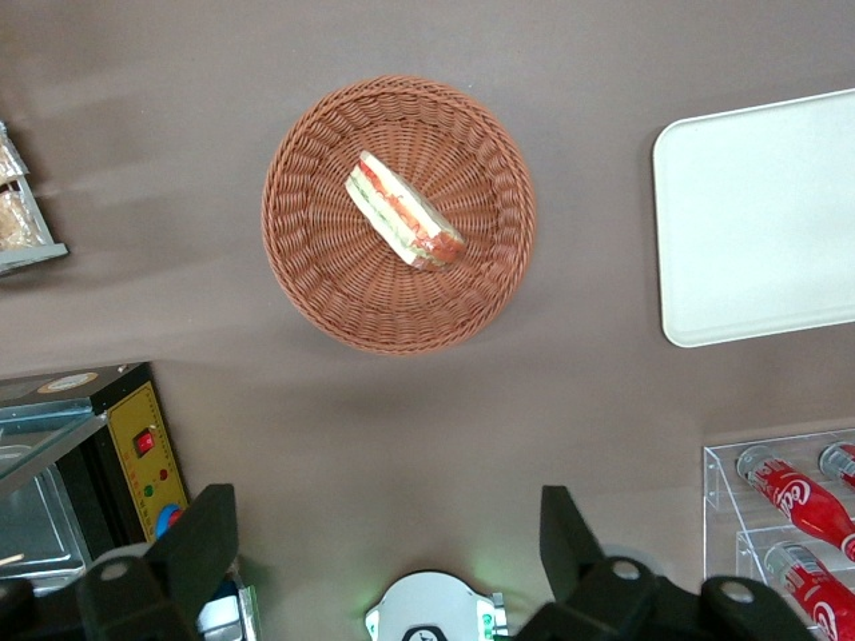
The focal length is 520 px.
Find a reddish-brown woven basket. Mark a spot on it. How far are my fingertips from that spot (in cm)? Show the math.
Where the fingertips would meet: pixel (392, 493), depth ≈ 16.3 cm
Reddish-brown woven basket: pixel (337, 270), depth ≈ 60.7 cm
Forward = object depth − fingertip depth = 60.7 − 16.3 = 44.4 cm
Right of the fingertips ≈ -9.8 cm
Down from the fingertips ≈ -11.9 cm
Distance = √(forward² + right² + down²) = √(44.4² + (-9.8)² + (-11.9)²) = 47.0 cm
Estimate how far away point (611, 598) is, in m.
0.095
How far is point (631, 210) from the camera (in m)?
0.596
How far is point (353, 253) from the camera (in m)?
0.602
